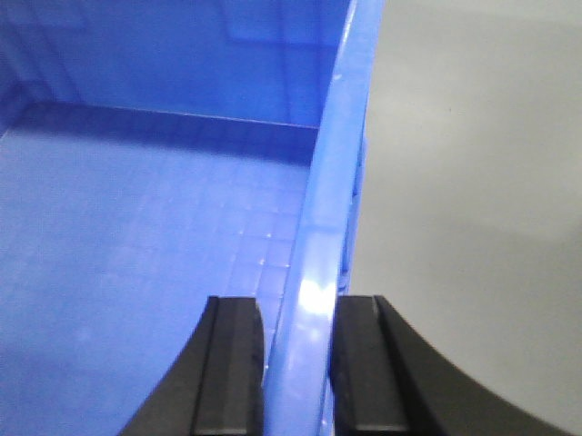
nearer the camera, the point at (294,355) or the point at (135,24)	the point at (294,355)
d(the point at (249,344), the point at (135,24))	32 cm
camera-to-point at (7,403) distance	27 cm
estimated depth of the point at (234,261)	32 cm
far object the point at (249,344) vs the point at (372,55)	the point at (372,55)
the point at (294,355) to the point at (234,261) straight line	23 cm
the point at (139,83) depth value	34 cm
